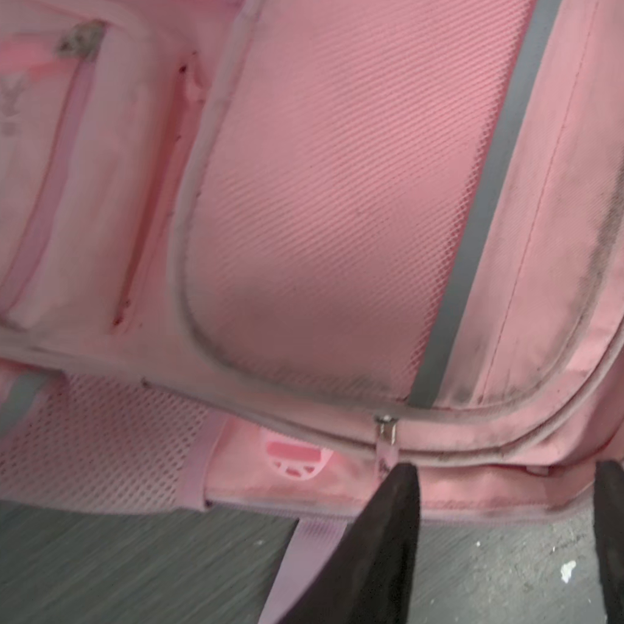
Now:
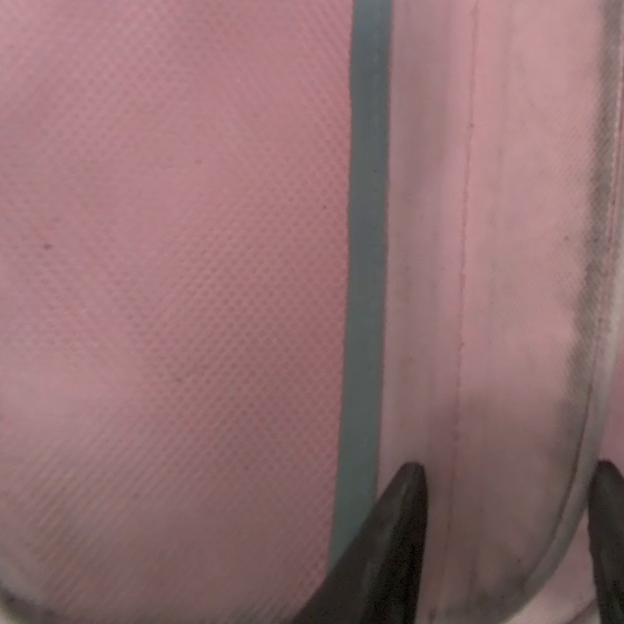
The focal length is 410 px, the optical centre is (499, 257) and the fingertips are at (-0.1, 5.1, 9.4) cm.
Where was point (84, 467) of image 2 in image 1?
[274, 251]
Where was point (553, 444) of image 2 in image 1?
[572, 301]
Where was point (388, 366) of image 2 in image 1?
[488, 240]
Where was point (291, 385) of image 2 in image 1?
[425, 238]
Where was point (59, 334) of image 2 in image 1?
[289, 161]
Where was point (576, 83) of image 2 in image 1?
[619, 125]
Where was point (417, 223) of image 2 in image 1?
[526, 165]
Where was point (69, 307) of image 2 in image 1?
[304, 146]
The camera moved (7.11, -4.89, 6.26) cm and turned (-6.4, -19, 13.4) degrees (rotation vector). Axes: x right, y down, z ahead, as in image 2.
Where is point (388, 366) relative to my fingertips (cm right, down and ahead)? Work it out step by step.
In image 1: (488, 240)
Lens distortion: small
Corrected for the turn = (488, 240) rotated by (6.4, 19, -13.4) degrees = (618, 178)
Parallax in x = 618 - 388 = 230 px
Pixels from centre = 618 - 499 = 119 px
Depth = (focal length * move right - pixels from centre * move ahead) / parallax = (410 * 7.11 - 119 * 6.26) / 230 = (2915.1 - 744.94) / 230 = 2170.16 / 230 = 9.4 cm
Right of the camera = (x - centre x) * depth / focal length = (388 - 499) * 9.4 / 410 = -2.5 cm
Down from the camera = (y - centre y) * depth / focal length = (366 - 257) * 9.4 / 410 = 2.5 cm
Offset = (right, down, depth) - fingertips = (-2.5, 2.5, 9.4) - (-0.1, 5.1, 9.4) = (-2.4, -2.6, 0.0) cm
Is that point where the fingertips would close? no
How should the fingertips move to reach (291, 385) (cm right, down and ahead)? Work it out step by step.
In image 1: (425, 238)
Lens distortion: small
Corrected for the turn = (425, 238) rotated by (6.4, 19, -13.4) degrees = (553, 194)
Parallax in x = 553 - 291 = 262 px
Pixels from centre = 553 - 499 = 54 px
Depth = (focal length * move right - pixels from centre * move ahead) / parallax = (410 * 7.11 - 54 * 6.26) / 262 = (2915.1 - 338.04) / 262 = 2577.06 / 262 = 9.8 cm
Right of the camera ~ -5.0 cm
Down from the camera ~ 2.9 cm
Offset = (right, down, depth) - fingertips = (-5.0, 2.9, 9.8) - (-0.1, 5.1, 9.4) = (-4.9, -2.2, 0.4) cm
Is that point where the fingertips would close? maybe
